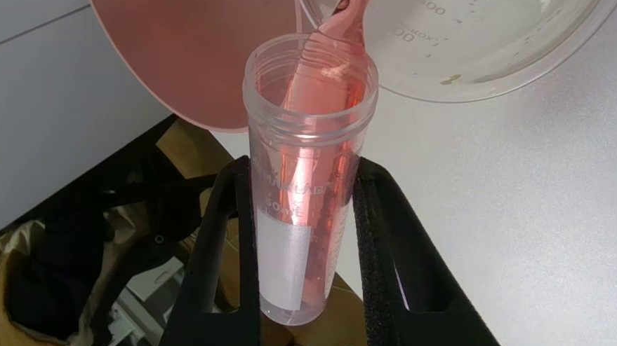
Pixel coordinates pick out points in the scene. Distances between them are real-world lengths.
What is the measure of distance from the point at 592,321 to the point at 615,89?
0.474 ft

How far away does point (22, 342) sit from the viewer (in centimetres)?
97.7

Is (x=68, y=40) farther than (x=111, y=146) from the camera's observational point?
No

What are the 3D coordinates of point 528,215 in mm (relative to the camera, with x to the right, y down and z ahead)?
(120, 24, 259)

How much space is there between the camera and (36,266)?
95.5 centimetres

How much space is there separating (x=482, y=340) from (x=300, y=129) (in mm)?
53

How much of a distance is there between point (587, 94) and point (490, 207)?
84 millimetres

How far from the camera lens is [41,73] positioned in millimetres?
412

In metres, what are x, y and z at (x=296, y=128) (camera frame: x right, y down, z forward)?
(-0.003, -0.009, 0.098)

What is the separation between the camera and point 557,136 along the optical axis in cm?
22.7

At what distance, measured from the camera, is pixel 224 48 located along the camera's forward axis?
0.913 ft

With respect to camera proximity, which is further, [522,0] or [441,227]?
[441,227]

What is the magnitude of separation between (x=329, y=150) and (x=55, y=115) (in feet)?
1.601

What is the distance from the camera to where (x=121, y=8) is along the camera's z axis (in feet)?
0.847

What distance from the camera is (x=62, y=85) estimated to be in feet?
1.500

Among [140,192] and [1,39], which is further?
[140,192]

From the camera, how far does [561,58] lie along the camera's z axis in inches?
4.18
